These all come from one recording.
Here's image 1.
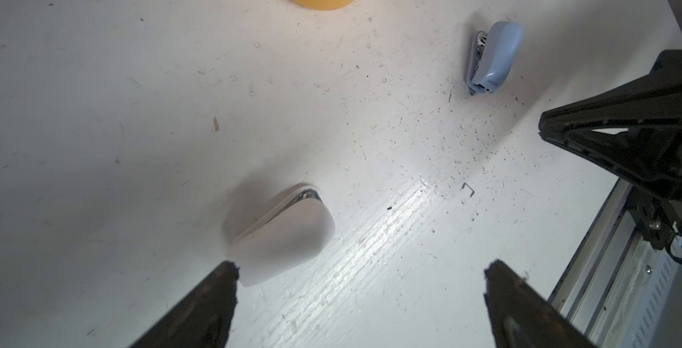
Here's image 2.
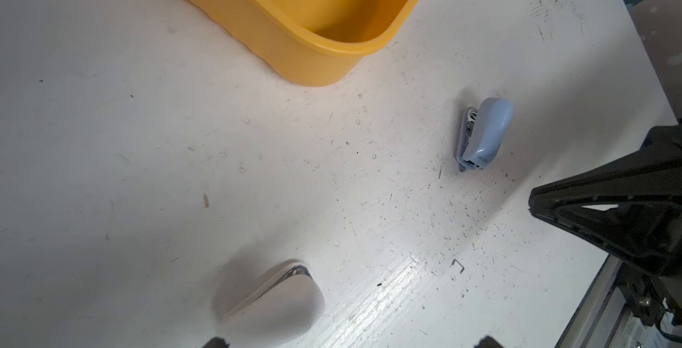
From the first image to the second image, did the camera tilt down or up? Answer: Up.
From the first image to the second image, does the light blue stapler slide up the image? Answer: No.
